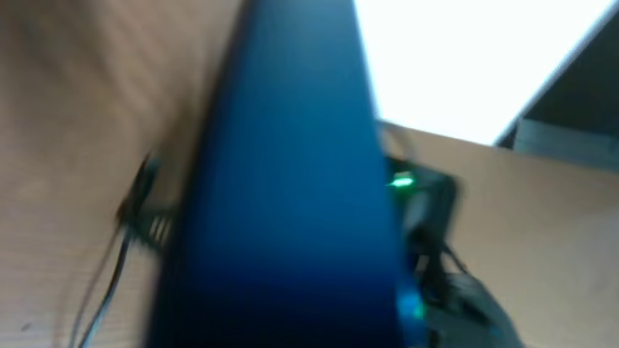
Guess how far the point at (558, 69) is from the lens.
67.9cm.

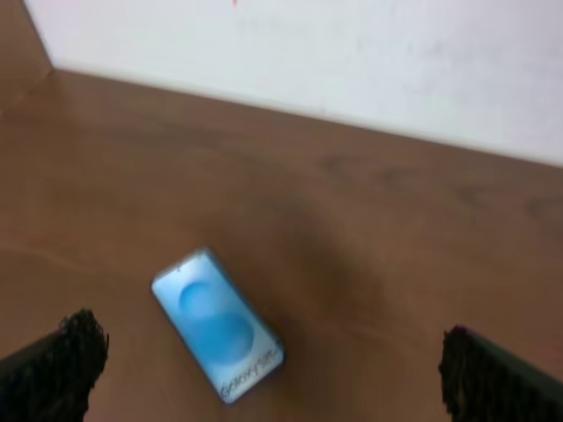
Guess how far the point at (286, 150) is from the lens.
56.2cm.

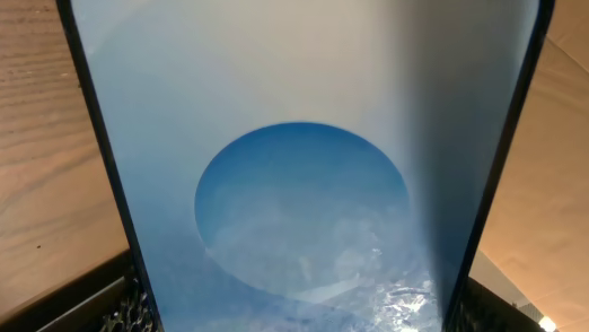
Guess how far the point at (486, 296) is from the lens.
8.1cm.

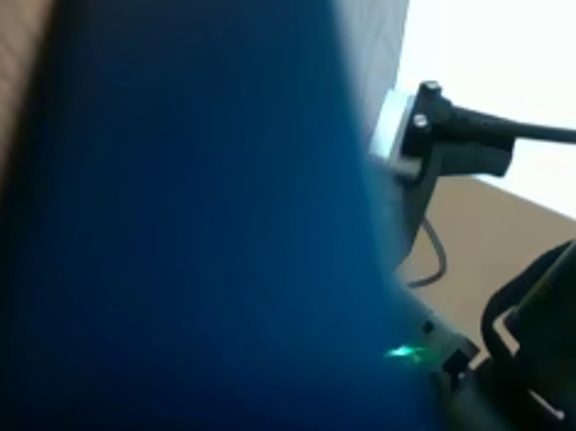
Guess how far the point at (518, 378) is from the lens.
24.3cm.

